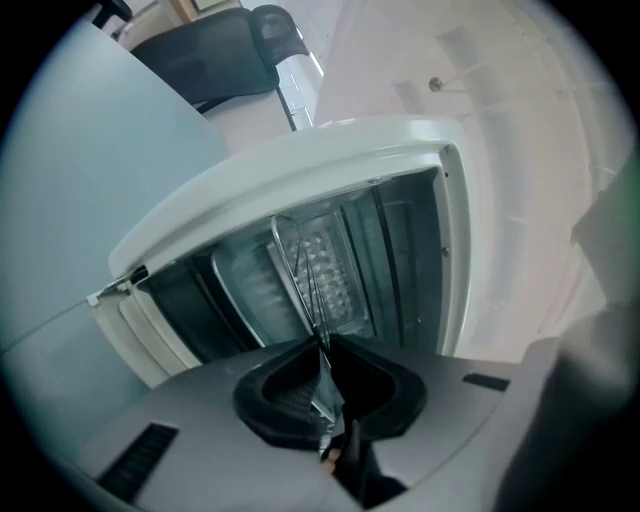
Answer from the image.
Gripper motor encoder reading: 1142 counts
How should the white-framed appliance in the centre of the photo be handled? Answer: Gently, without knocking it.
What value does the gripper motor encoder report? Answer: The gripper motor encoder reports 1142 counts.
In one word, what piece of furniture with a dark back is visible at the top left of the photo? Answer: Chair
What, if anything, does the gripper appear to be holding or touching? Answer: The gripper appears to be holding a thin, shiny metal wire object.
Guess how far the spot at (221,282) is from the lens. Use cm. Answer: 9.3
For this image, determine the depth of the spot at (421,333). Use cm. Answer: 14.4
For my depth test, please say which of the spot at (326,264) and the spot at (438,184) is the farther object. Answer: spot at (326,264)
